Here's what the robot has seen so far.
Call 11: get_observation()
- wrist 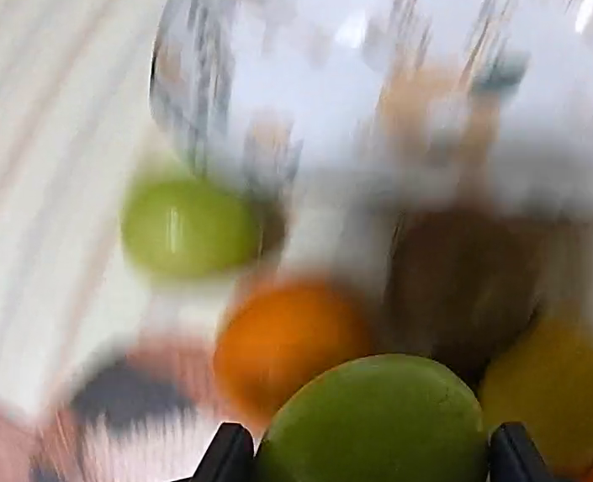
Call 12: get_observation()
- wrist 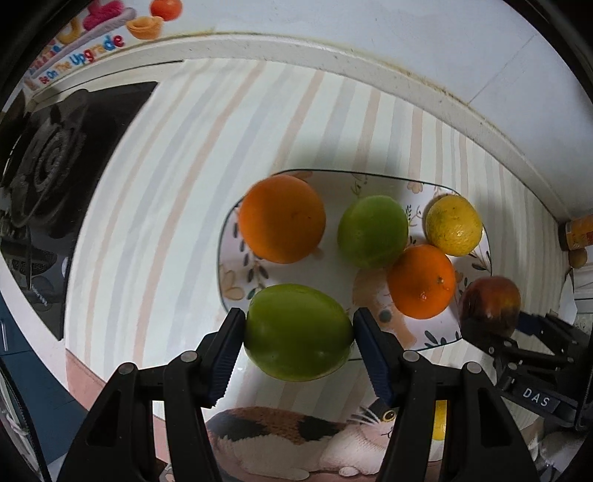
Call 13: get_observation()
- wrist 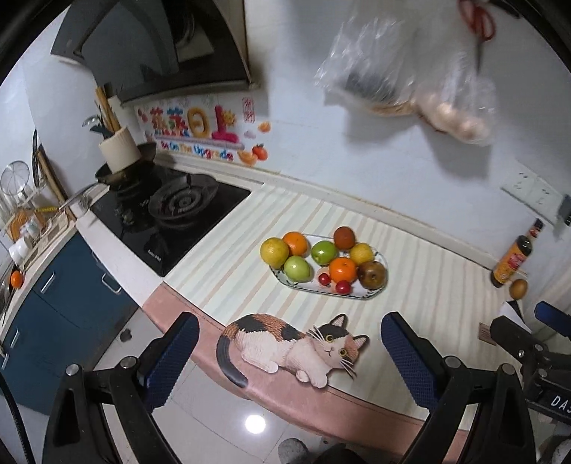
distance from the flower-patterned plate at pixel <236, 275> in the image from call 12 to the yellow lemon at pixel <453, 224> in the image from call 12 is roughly 18.8 centimeters
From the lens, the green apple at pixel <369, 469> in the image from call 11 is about 8.7 centimeters away.
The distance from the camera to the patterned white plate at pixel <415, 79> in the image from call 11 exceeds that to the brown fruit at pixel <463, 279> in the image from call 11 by 7.8 centimeters.
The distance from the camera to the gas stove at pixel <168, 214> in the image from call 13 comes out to 66.9 centimeters.
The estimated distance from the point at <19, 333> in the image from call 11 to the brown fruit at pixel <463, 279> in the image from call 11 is 21.4 centimeters.
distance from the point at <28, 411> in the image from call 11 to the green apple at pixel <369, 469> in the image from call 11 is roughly 20.8 centimeters
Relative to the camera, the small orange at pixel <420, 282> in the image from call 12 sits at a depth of 15.3 centimeters.
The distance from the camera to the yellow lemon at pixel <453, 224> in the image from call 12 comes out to 16.1 centimeters.
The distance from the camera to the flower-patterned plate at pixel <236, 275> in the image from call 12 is 17.7 centimeters.
